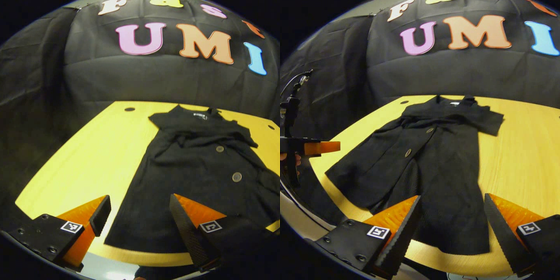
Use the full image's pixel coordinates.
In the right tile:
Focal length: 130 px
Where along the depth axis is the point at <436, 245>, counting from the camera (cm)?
The camera is 13.0 cm from the point at <436, 245>.
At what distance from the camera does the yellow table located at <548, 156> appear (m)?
It's roughly 0.201 m from the lens.
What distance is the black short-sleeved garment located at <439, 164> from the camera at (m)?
That's 0.266 m.
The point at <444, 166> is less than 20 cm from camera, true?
No
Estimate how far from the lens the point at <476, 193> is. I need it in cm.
Approximately 19.0 cm.
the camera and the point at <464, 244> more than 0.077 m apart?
Yes
